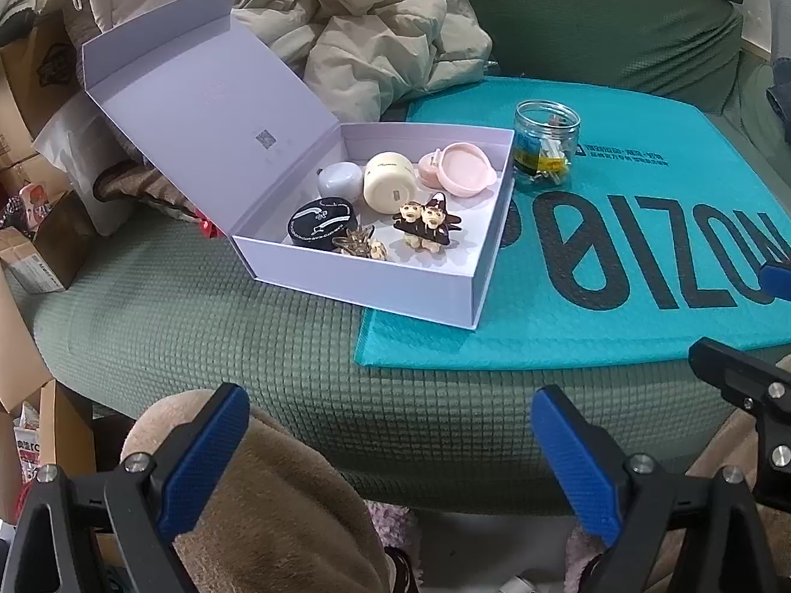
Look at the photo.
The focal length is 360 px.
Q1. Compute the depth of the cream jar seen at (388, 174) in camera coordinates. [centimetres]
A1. 35.2 centimetres

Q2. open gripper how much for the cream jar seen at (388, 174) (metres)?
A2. 0.053 metres

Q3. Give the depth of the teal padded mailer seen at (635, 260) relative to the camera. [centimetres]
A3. 31.4 centimetres

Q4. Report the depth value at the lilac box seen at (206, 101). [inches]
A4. 12.6 inches

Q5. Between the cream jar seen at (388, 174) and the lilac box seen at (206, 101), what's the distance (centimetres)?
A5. 21.7 centimetres

